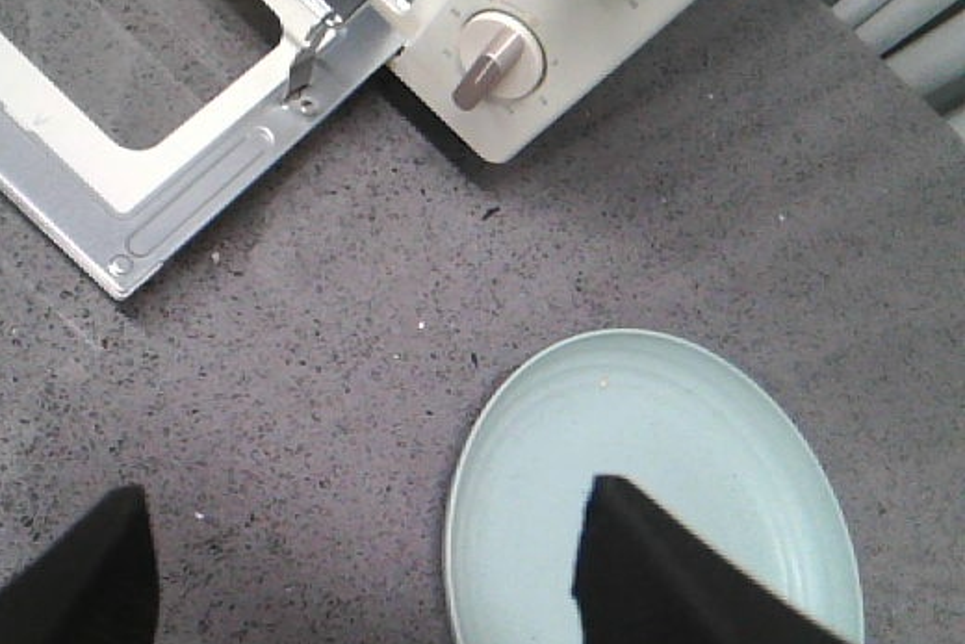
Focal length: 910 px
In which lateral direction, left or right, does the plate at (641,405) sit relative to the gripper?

right

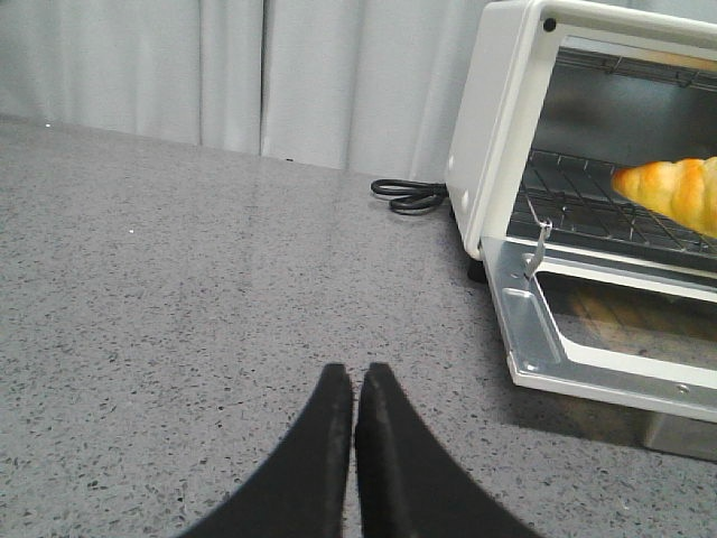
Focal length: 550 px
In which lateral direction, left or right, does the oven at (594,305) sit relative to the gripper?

right

